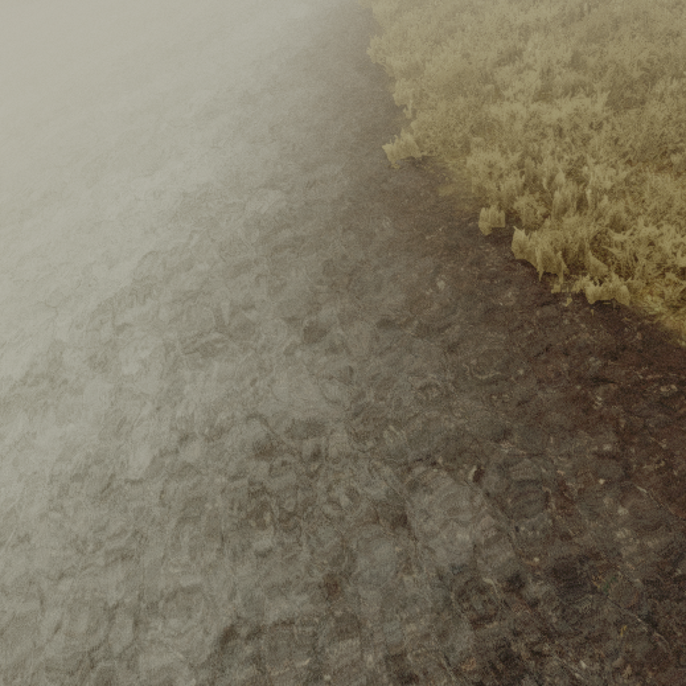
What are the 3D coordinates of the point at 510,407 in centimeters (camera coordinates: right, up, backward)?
(141, -53, -360)

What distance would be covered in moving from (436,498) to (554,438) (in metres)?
1.04

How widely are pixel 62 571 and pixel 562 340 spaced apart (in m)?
5.00

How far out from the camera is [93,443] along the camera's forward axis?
185 inches

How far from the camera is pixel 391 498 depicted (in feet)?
11.5

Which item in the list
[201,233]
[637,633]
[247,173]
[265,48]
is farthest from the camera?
[265,48]

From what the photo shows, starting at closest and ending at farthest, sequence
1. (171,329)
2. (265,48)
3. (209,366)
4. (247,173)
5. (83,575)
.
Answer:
(83,575) < (209,366) < (171,329) < (247,173) < (265,48)

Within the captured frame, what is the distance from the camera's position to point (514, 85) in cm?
566

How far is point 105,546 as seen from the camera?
3.98m

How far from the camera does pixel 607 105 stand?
5.22 meters

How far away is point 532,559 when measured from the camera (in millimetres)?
3007

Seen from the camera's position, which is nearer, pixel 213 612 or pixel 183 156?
pixel 213 612

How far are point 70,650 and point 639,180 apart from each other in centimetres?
688

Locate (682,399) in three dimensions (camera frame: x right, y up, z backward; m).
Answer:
(2.57, -0.42, -3.26)

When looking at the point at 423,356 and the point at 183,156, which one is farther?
the point at 183,156

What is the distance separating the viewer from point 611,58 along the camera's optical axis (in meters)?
4.85

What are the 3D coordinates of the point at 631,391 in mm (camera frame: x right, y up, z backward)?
(2270, -374, -3390)

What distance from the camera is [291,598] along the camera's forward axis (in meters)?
3.31

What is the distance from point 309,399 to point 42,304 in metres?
5.10

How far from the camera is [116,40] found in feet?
50.1

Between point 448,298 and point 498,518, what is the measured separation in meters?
2.12

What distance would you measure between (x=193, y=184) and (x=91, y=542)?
5683mm

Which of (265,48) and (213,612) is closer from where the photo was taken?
(213,612)
